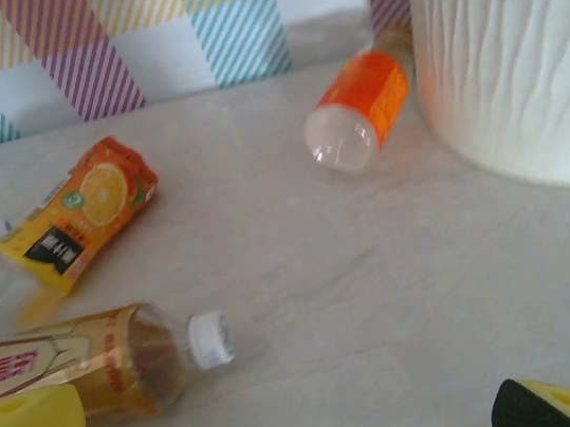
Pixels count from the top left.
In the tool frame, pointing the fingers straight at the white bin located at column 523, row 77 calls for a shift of 13.4 cm right and 5.6 cm up.
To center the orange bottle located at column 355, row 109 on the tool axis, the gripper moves 4.8 cm right and 3.2 cm up.
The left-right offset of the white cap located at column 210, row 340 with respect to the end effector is 4.1 cm left.
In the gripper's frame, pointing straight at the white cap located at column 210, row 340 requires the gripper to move down.
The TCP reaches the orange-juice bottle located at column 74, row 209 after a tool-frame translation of 15.9 cm left, 3.9 cm down and 22.4 cm forward.
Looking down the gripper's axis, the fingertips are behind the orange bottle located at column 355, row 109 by 22.9 cm.
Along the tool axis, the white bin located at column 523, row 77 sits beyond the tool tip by 18.2 cm.
